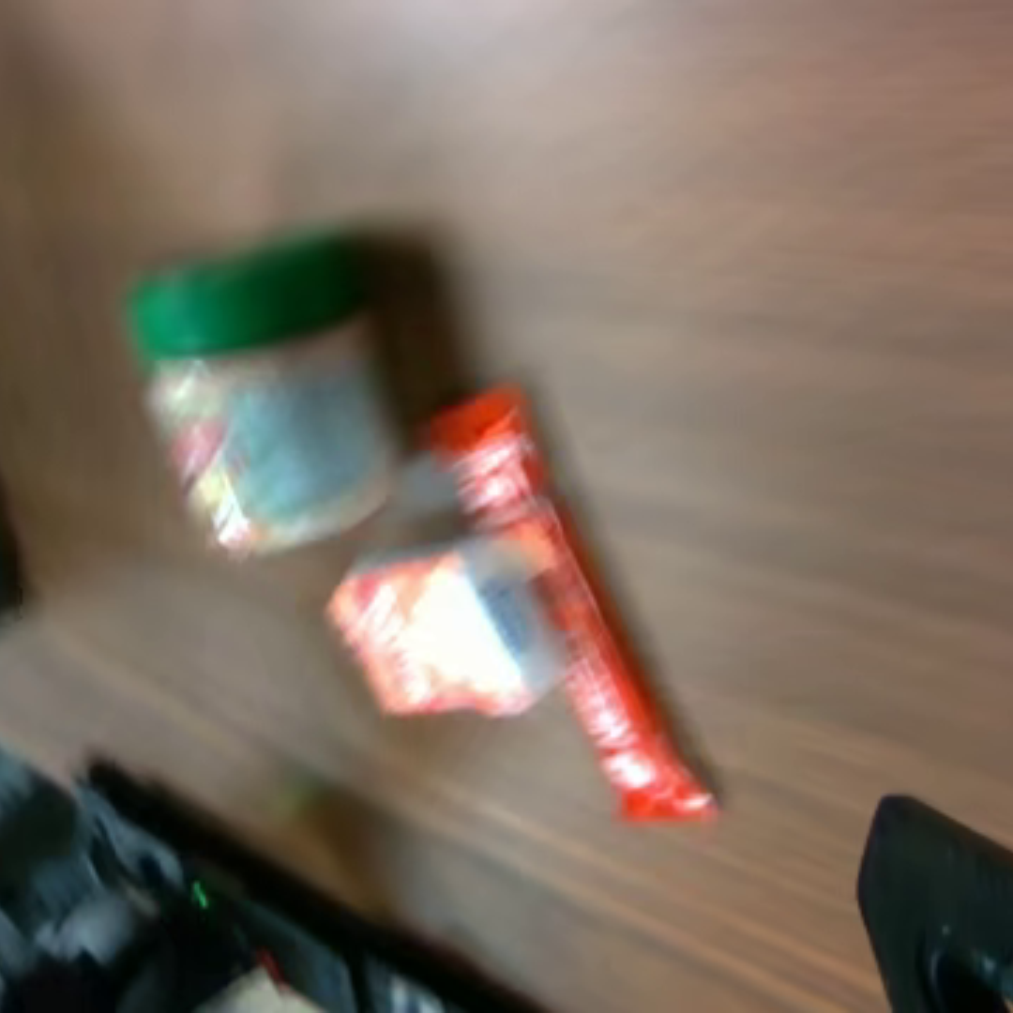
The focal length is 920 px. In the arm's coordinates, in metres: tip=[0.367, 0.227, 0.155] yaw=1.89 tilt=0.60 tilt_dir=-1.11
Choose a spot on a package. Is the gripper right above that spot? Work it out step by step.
Package: pixel (482, 446)
Where the gripper would land: (821, 367)
Gap right in the image ≈ -0.087 m
Gap up in the image ≈ -0.042 m
Image right, in the arm's axes = (cos(yaw), sin(yaw)) = (cos(1.89), sin(1.89)) = (-0.314, 0.949)
Image up, in the arm's axes = (-sin(yaw), cos(yaw)) = (-0.949, -0.314)
Move = gap right × image right + gap up × image up = -0.087 × (-0.314, 0.949) + (-0.042) × (-0.949, -0.314) = (0.067, -0.069) m
Goal = tip + move = (0.367, 0.227) + (0.067, -0.069) = (0.434, 0.158) m
Distance to move = √(0.067² + (-0.069)²) = 0.096 m
Lined up (within 0.02 m)? 0.096 ≥ 0.02, so no
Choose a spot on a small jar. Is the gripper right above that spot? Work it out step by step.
Small jar: pixel (246, 322)
Where the gripper would land: (821, 367)
Gap right in the image ≈ -0.134 m
Gap up in the image ≈ 0.001 m
Image right, in the arm's axes = (cos(yaw), sin(yaw)) = (cos(1.89), sin(1.89)) = (-0.314, 0.949)
Image up, in the arm's axes = (-sin(yaw), cos(yaw)) = (-0.949, -0.314)
Move = gap right × image right + gap up × image up = -0.134 × (-0.314, 0.949) + 0.001 × (-0.949, -0.314) = (0.041, -0.127) m
Goal = tip + move = (0.367, 0.227) + (0.041, -0.127) = (0.408, 0.100) m
Distance to move = √(0.041² + (-0.127)²) = 0.133 m
Lined up (within 0.02 m)? 0.133 ≥ 0.02, so no
